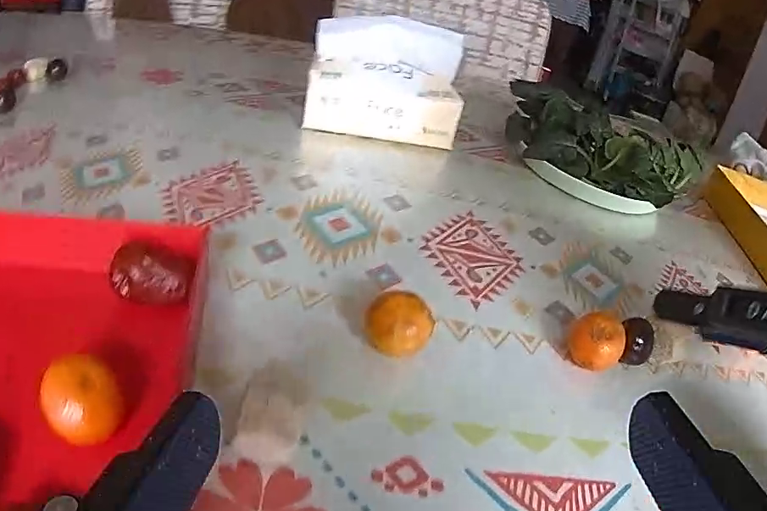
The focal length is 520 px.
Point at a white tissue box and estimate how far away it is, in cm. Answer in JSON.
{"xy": [396, 102], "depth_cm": 44.7}
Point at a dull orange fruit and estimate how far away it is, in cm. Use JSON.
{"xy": [80, 397], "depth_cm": 16.0}
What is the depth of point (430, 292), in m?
0.314
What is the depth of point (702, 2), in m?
3.248
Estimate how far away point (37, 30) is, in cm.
56.9
